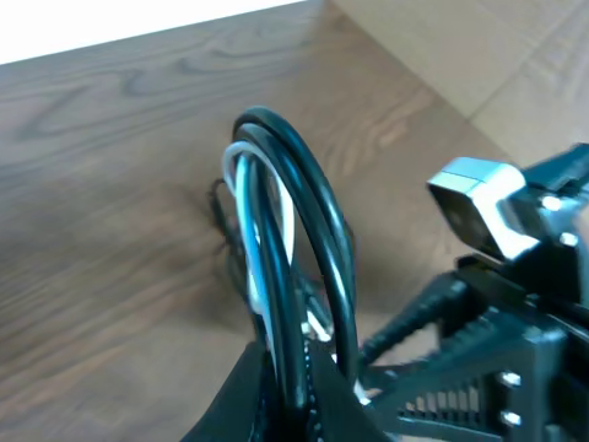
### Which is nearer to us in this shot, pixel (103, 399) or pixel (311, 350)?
pixel (311, 350)

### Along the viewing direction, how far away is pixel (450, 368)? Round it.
approx. 7 in

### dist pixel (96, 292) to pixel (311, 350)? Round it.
approx. 13 in

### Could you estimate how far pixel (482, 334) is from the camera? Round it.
approx. 7 in

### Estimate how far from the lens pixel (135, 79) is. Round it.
approx. 20 in

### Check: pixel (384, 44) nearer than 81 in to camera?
yes

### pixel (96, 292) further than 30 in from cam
no

